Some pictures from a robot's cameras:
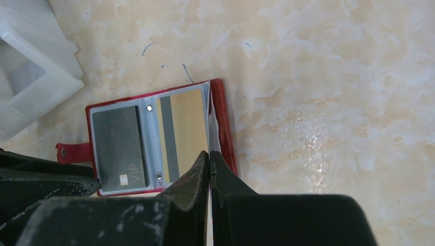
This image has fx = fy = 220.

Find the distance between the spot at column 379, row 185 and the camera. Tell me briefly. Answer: Approximately 19.2 centimeters.
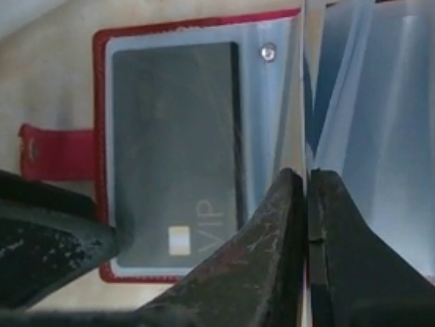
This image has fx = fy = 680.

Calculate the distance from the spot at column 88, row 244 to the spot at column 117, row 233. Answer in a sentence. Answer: I get 2.2 centimeters.
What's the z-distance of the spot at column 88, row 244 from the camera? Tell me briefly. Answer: Roughly 26.1 centimeters.
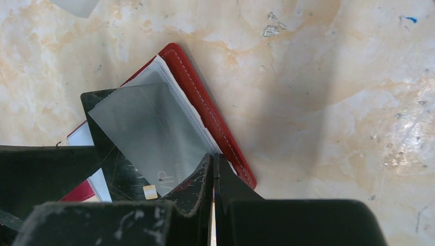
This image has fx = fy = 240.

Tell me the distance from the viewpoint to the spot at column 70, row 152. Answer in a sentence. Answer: The depth is 15.2 centimeters.
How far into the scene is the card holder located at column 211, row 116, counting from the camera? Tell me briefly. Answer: Maybe 14.7 centimeters.
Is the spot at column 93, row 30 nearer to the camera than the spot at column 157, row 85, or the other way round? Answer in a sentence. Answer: It's the spot at column 157, row 85.
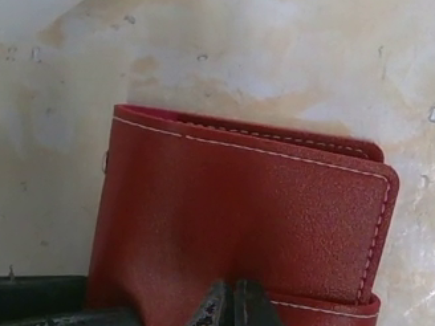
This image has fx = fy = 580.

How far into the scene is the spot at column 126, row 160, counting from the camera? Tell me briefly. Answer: 15.2 centimeters.
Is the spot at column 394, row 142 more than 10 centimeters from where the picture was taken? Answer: yes
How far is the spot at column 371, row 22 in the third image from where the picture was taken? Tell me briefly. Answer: Maybe 10.1 centimeters.
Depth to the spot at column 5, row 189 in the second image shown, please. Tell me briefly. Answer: 27.3 centimeters or so.
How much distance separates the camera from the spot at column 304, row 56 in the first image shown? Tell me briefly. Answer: Somewhere near 20.5 centimeters.
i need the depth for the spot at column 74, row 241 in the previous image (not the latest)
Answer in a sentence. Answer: That's 3.0 centimeters.
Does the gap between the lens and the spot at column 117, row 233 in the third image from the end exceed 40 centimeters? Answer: no
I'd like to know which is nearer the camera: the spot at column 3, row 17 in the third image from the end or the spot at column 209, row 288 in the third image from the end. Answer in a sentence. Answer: The spot at column 209, row 288 in the third image from the end is closer.
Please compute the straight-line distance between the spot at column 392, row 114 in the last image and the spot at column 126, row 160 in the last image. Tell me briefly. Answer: ~7.3 centimeters
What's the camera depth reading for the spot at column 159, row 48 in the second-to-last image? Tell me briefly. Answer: Close to 15.7 centimeters.
